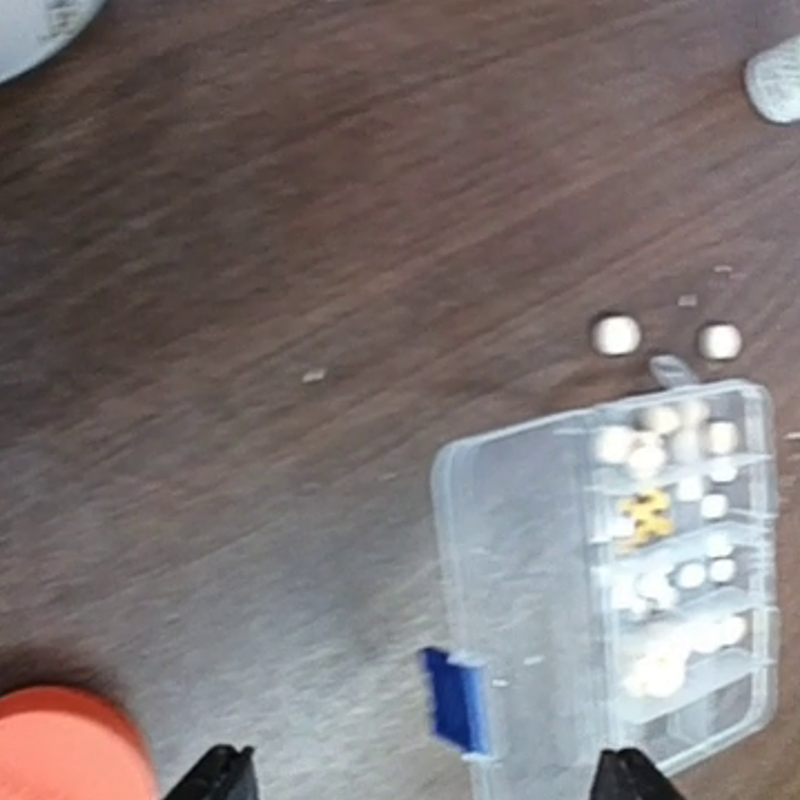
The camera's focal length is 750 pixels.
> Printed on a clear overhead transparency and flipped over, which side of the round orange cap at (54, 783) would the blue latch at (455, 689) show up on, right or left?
left
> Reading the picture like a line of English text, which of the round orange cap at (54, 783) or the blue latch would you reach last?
the blue latch
